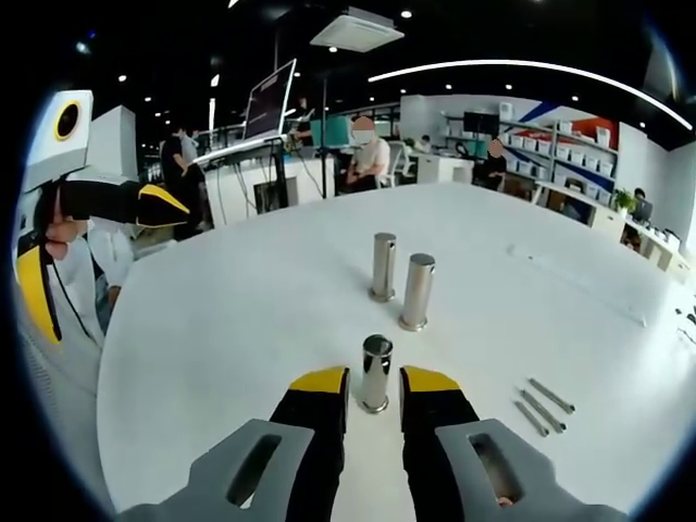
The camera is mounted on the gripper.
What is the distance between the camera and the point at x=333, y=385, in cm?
8.5 centimetres
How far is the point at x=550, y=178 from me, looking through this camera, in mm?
3145 millimetres
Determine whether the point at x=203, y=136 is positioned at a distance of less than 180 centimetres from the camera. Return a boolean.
false
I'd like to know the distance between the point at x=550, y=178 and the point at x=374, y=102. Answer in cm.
447.4 centimetres
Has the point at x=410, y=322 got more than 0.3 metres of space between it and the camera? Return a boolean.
false
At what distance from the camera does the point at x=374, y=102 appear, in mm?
4786 millimetres
